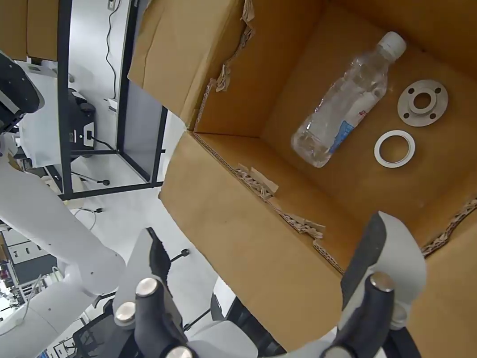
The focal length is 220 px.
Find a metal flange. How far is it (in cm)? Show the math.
Position in the image: (423, 103)
Opposite edges: (408, 85), (437, 120)
Size in pixels = √((437 − 408)² + (120 − 85)²) = 45 px
True size ≈ 5.9 cm
Depth = focal length × true size ÷ size in pixels = 220 × 5.9 ÷ 45 = 28.8 cm
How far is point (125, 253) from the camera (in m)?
2.03
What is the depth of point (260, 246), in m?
0.26
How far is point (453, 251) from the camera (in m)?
0.16
